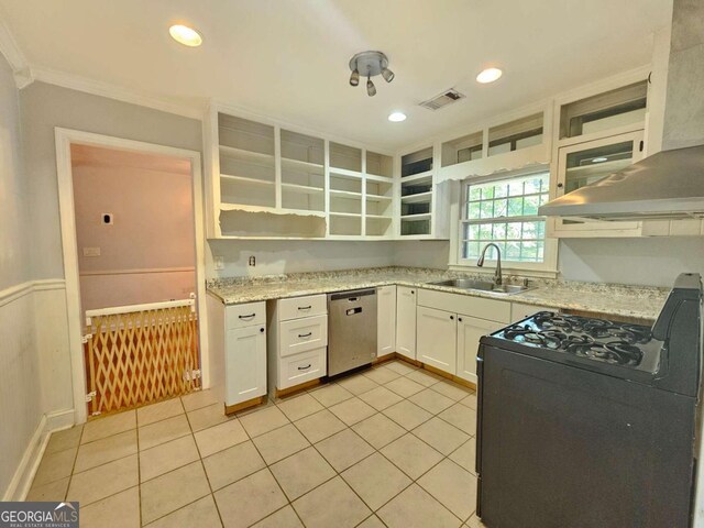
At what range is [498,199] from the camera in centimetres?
297

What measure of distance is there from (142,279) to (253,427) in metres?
3.71

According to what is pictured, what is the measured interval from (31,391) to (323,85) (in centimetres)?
273

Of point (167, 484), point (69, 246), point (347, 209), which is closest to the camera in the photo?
point (167, 484)

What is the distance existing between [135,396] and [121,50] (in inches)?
98.3

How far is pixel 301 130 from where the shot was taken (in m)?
2.82

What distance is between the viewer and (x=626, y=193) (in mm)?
992

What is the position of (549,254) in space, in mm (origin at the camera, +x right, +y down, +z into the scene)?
(1703, -81, 2531)

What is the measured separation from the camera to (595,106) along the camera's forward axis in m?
2.22

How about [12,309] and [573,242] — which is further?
[573,242]

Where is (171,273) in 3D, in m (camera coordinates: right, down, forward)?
(-2.99, 0.15, 4.84)

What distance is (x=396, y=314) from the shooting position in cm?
314

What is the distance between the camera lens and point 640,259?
6.96 feet

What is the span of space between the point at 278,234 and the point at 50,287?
5.67 ft

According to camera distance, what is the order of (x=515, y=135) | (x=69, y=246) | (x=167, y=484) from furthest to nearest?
(x=515, y=135) > (x=69, y=246) > (x=167, y=484)

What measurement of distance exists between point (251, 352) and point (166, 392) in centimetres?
99

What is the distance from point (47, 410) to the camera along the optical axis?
2.02 metres

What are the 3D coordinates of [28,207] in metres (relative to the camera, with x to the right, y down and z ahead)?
(-2.12, -0.37, 1.92)

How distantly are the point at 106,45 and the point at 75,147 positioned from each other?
8.92 ft

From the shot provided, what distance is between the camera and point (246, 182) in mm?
2619

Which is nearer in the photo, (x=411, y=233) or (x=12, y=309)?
(x=12, y=309)

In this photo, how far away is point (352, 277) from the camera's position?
3.44m

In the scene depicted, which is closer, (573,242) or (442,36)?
(442,36)
